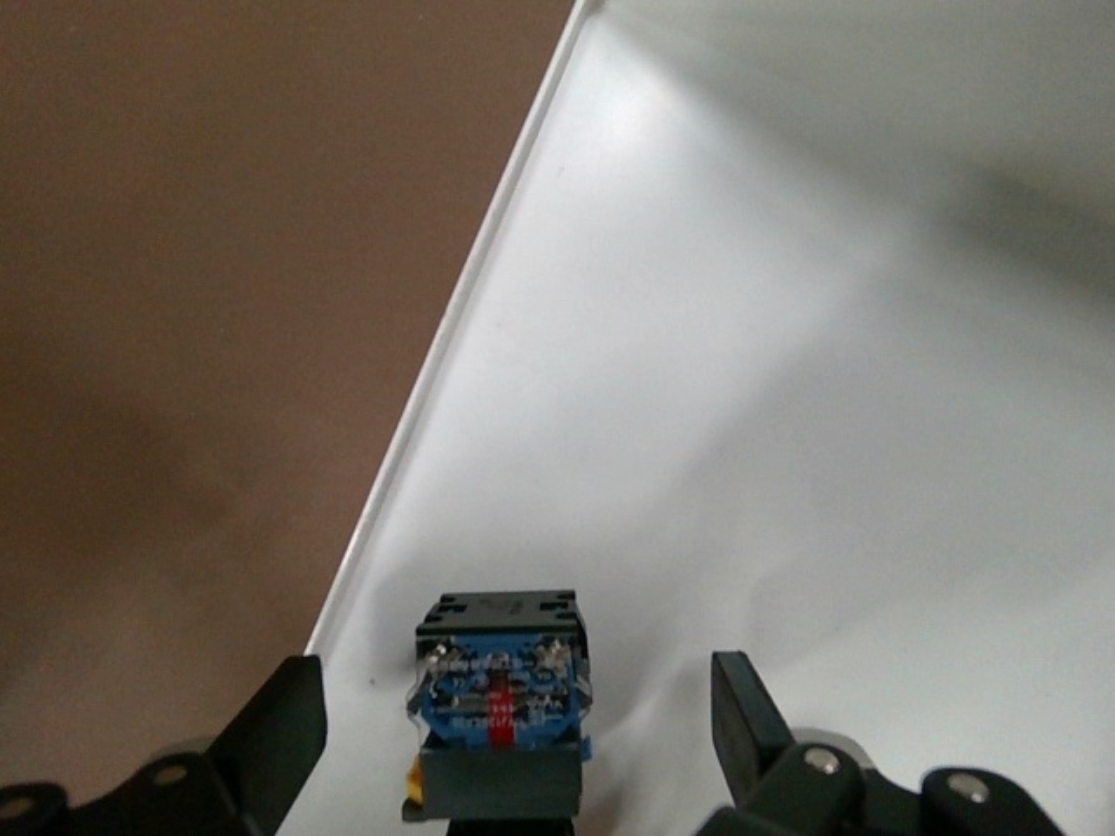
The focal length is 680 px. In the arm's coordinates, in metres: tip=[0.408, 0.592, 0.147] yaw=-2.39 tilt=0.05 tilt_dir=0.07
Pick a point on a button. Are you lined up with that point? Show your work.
Button: at (499, 697)
Spot straight below the gripper: (517, 666)
Gap right in the image ~ -0.002 m
Gap up in the image ~ 0.004 m
Image right, in the arm's axes = (cos(yaw), sin(yaw)) = (cos(-2.39), sin(-2.39)) = (-0.731, -0.683)
Image up, in the arm's axes = (-sin(yaw), cos(yaw)) = (0.683, -0.731)
Move = gap right * image right + gap up * image up = -0.002 * (-0.731, -0.683) + 0.004 * (0.683, -0.731) = (0.004, -0.002) m
Target = tip + move = (0.408, 0.592) + (0.004, -0.002) = (0.412, 0.590) m
Length of the move = sqrt(0.004**2 + (-0.002)**2) = 0.004 m
Lined up (within 0.02 m)? 0.004 < 0.02, so yes
